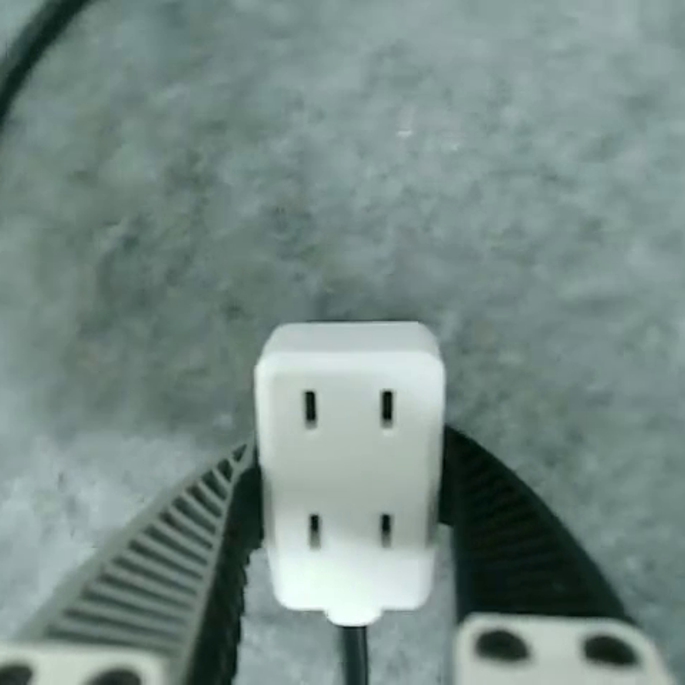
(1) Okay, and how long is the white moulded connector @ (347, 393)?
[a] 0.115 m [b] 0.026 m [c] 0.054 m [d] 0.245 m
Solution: [c]
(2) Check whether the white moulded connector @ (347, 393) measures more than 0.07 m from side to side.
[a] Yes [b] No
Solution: [b]
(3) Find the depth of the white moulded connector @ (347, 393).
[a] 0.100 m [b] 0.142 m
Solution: [a]
